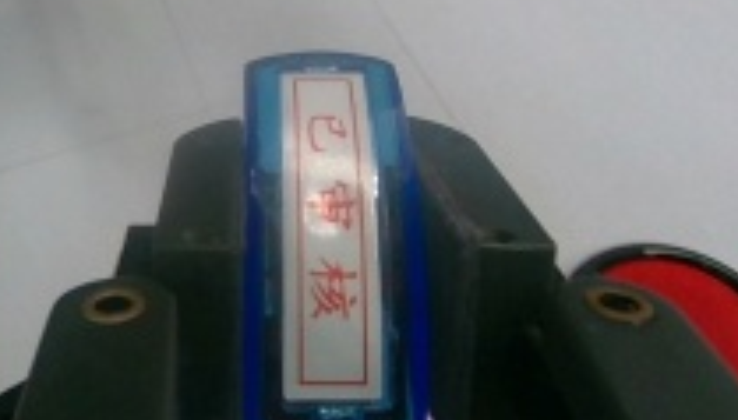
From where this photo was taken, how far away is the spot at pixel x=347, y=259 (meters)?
0.088 meters
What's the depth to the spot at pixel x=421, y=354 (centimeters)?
8.9 centimeters
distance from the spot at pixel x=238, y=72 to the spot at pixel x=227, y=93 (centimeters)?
1.3 centimeters
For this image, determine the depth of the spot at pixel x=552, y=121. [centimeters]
31.9 centimeters
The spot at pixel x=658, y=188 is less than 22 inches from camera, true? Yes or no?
Yes
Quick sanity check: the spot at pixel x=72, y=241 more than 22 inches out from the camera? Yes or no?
No
